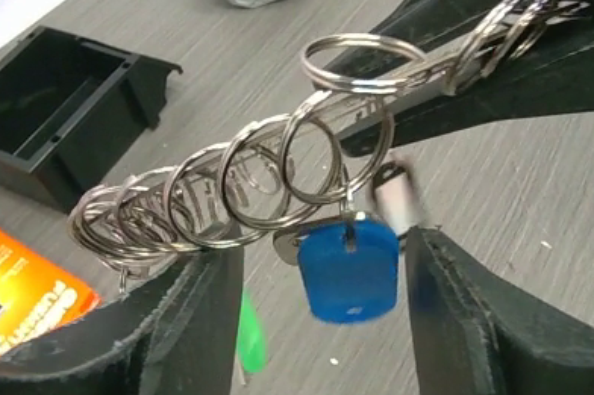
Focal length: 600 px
The straight-line distance between the gripper tips and the blue key near <346, 253> is 0.02 m.
